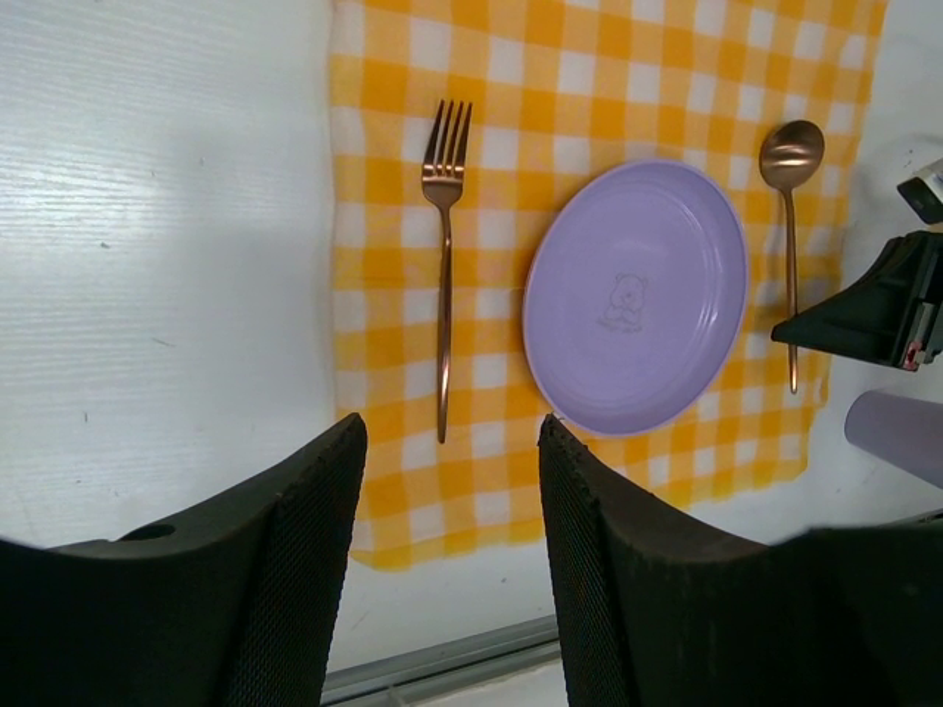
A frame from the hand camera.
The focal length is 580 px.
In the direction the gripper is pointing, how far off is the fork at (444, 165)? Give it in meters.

~0.227 meters

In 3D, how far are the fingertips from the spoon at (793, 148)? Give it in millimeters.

~426 millimeters

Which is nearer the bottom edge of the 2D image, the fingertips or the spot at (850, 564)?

The spot at (850, 564)

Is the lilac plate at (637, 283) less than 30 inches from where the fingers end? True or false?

True

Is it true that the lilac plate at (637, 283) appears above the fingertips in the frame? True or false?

True

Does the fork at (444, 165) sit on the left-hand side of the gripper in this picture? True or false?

True

